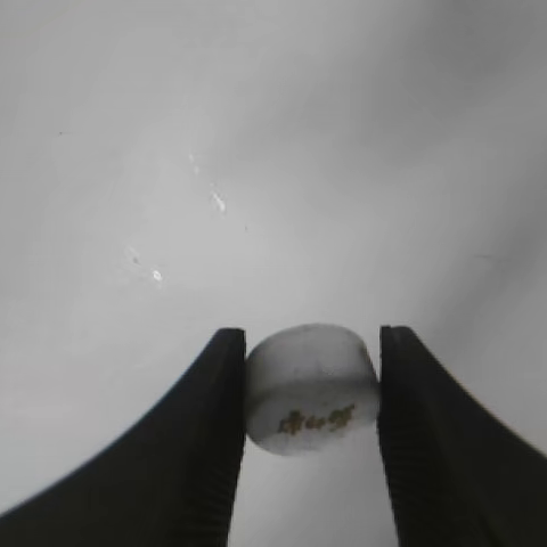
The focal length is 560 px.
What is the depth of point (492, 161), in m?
0.219
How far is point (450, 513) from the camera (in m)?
0.064
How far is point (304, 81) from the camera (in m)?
0.212
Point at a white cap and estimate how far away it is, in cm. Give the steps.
Pixel: (311, 376)
Edges: (246, 399), (375, 375)
Size in the image = sqrt((375 - 246)^2 + (399 - 375)^2) = 131 px
Actual size: about 2.5 cm
Distance = focal length * actual size / size in the image = 560 * 2.5 / 131 = 10.7 cm
